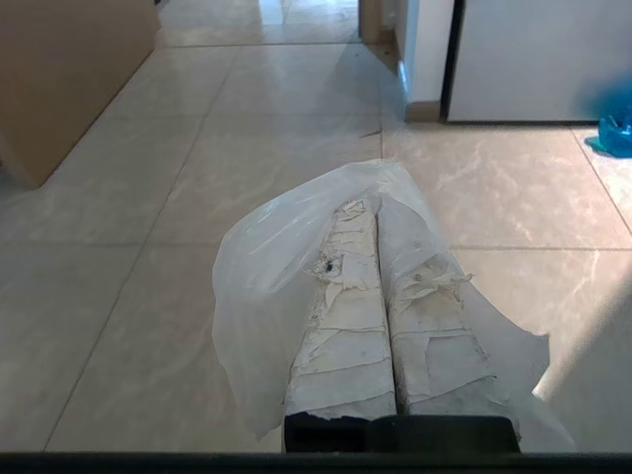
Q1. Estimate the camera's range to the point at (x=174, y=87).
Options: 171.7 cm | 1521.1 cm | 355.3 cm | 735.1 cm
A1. 171.7 cm

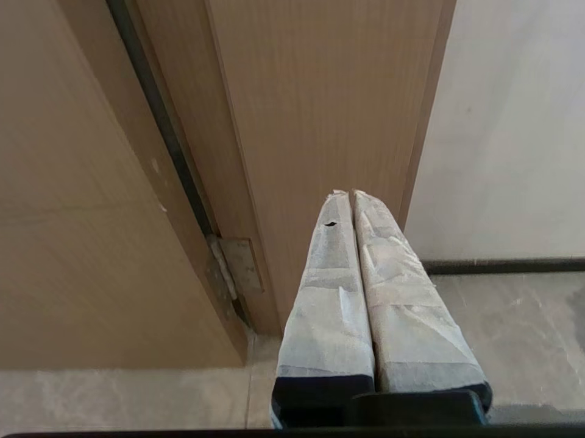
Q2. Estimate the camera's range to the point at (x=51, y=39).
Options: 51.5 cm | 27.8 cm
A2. 27.8 cm

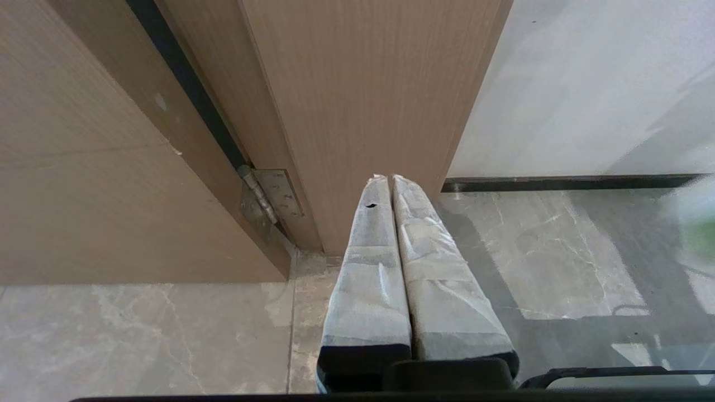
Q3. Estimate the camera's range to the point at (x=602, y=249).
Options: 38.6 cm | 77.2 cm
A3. 77.2 cm

